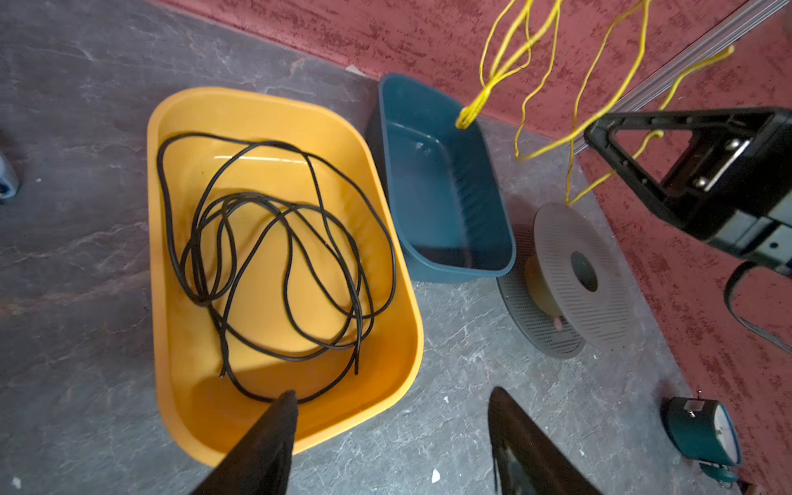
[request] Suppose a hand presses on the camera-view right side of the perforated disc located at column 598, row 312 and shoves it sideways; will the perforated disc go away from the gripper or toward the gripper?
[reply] toward the gripper
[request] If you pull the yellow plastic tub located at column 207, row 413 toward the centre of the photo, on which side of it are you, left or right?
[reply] right
